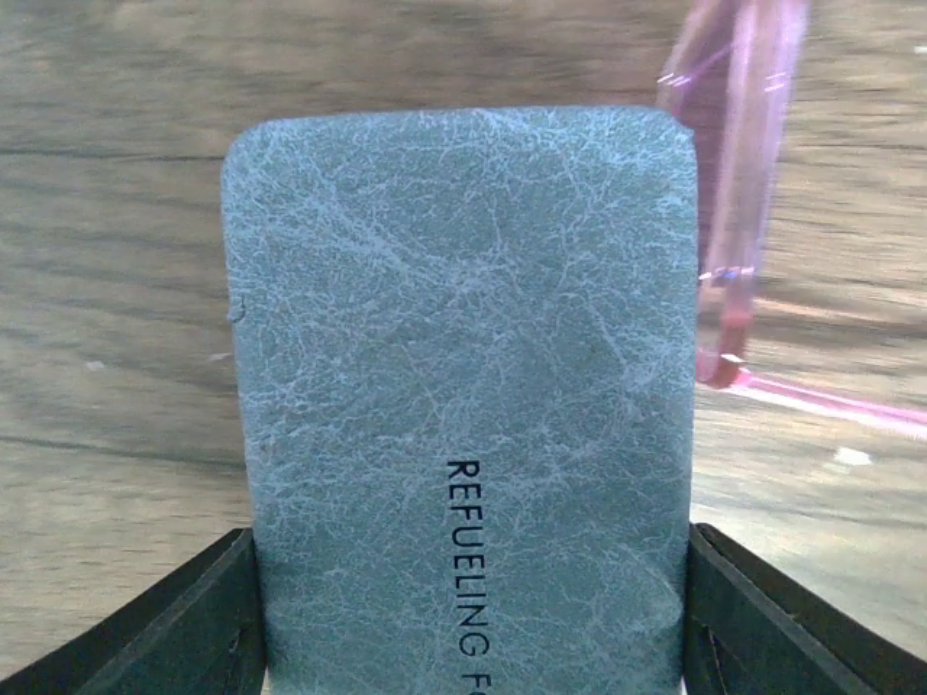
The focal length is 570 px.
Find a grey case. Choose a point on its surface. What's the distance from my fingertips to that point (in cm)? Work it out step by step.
Where the fingertips would meet: at (472, 559), depth ≈ 9.5 cm
Grey case: at (461, 285), depth ≈ 7.6 cm
Forward = object depth - fingertip depth = 7.6 - 9.5 = -1.9 cm
Right of the fingertips ≈ -0.2 cm
Down from the fingertips ≈ -4.4 cm
Total distance = √(forward² + right² + down²) = √((-1.9)² + (-0.2)² + (-4.4)²) = 4.8 cm
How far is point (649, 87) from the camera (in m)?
0.114
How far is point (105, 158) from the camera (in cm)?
11.0
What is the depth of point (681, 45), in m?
0.113
